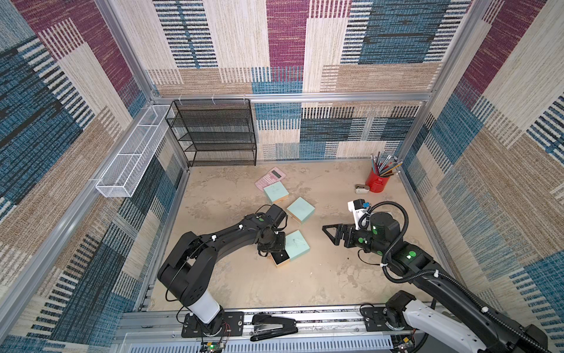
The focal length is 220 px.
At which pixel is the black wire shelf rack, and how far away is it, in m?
(207, 131), 1.119 m
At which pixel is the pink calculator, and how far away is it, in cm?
(274, 175), 114.6 cm
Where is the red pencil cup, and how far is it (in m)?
(376, 183), 1.039 m
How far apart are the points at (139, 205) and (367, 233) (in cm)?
83.7
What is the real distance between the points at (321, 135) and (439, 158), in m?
0.528
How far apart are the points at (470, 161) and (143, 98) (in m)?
1.275
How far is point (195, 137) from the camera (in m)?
1.133
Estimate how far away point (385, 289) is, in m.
0.821
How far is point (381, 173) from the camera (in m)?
1.066
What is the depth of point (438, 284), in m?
0.491
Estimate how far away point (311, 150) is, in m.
1.227
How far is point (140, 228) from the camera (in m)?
0.874
